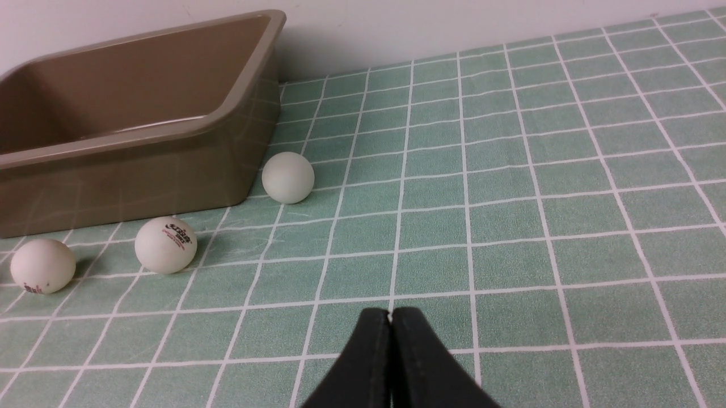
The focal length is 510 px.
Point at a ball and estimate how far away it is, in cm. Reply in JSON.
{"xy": [288, 174], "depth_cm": 38.0}
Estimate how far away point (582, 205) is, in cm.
32.8
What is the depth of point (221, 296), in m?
0.337
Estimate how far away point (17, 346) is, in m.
0.343
